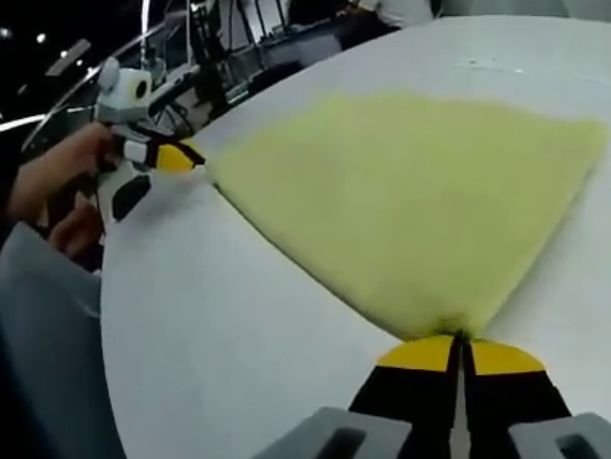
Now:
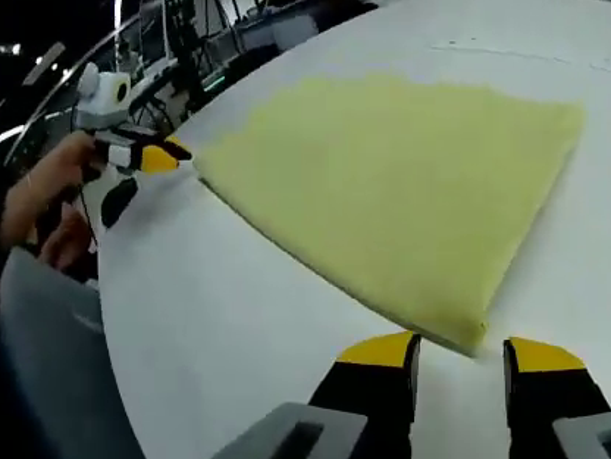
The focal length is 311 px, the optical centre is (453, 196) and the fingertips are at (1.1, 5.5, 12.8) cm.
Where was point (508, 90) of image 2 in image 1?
[528, 107]
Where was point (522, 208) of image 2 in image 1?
[538, 223]
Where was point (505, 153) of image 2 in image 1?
[522, 168]
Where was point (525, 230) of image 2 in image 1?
[540, 245]
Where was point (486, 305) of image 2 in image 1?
[488, 319]
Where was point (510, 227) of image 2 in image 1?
[524, 241]
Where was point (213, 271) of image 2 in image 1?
[217, 274]
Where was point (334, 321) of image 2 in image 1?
[335, 330]
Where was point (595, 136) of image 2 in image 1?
out of view
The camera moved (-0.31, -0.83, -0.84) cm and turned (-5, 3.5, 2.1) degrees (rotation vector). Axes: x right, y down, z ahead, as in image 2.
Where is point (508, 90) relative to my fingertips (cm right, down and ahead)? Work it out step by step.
In image 1: (528, 107)
Lens distortion: too large to triangulate
Depth by eye ≈ 29.9 cm
Right of the camera ≈ 5.6 cm
Down from the camera ≈ -10.8 cm
From the fingertips = (right, down, depth) - fingertips = (5.6, -10.8, 29.9) - (1.1, 5.5, 12.8) = (4.5, -16.3, 17.1) cm
Would the fingertips close on that exact spot? no
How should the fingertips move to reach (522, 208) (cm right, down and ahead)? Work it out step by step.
In image 1: (538, 223)
Lens distortion: small
Without the rotation = (538, 223) rotated by (5, -3.5, -2.1) degrees = (518, 193)
Disparity in y = 193 - 208 = -15 px
Pixels from centre = 193 - 196 = -3 px
Depth = (focal length × move down - pixels from centre × move ahead) / disparity = (311 × (-0.83) - (-3) × (-0.84)) / (-15) = (-258.13 - 2.52) / (-15) = -260.65 / (-15) = 17.4 cm
Right of the camera = (x - centre x) × depth / focal length = (522 - 453) × 17.4 / 311 = 3.9 cm
Down from the camera = (y - centre y) × depth / focal length = (208 - 196) × 17.4 / 311 = 0.7 cm
From the fingertips = (right, down, depth) - fingertips = (3.9, 0.7, 17.4) - (1.1, 5.5, 12.8) = (2.8, -4.8, 4.6) cm
Would the fingertips close on that exact spot? no
